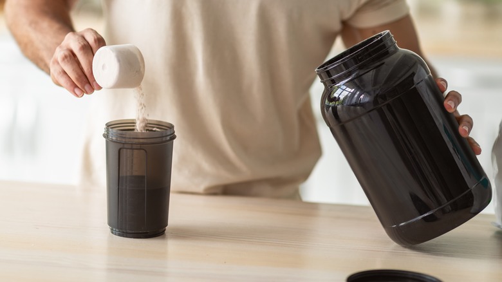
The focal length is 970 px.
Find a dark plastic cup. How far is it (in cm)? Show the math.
Pixel: (139, 177)
Endpoints: (134, 120), (138, 237)
Apparent size = √((138 − 134)² + (237 − 120)²) = 117 px
Physical size ≈ 15.8 cm
Distance = focal length × physical size / apparent size = 970 × 15.8 / 117 = 131.0 cm
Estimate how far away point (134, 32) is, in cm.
160.5
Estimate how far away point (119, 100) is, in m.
1.638
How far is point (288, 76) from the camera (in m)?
1.644
